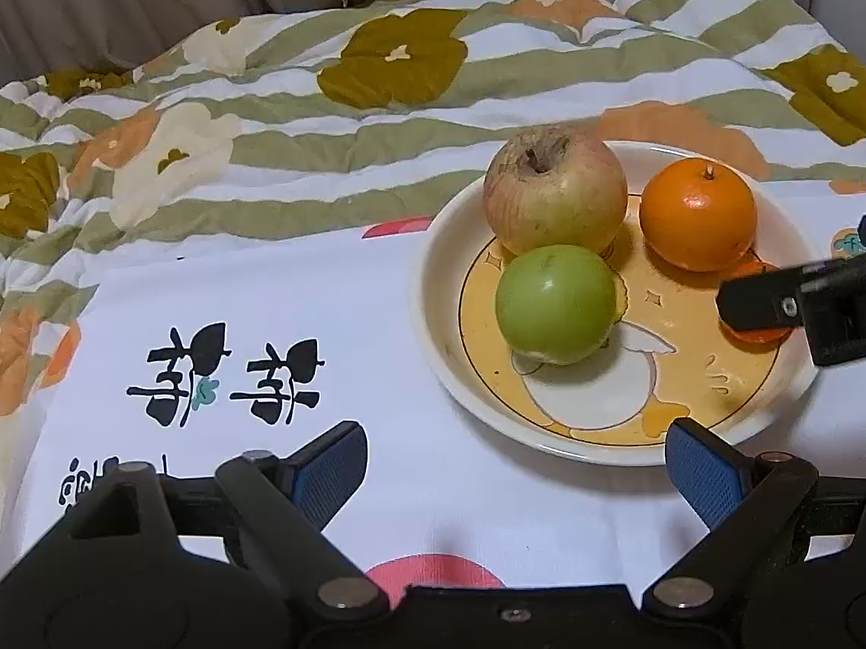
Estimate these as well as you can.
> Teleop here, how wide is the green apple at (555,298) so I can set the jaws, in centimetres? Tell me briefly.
The green apple at (555,298) measures 5.1 centimetres across.
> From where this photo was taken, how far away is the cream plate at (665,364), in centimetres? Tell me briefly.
The camera is separated from the cream plate at (665,364) by 25.4 centimetres.
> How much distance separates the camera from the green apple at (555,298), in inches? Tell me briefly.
Along the camera's viewing axis, the green apple at (555,298) is 9.1 inches out.
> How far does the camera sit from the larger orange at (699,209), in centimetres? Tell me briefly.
From where the picture was taken, the larger orange at (699,209) is about 26.0 centimetres away.
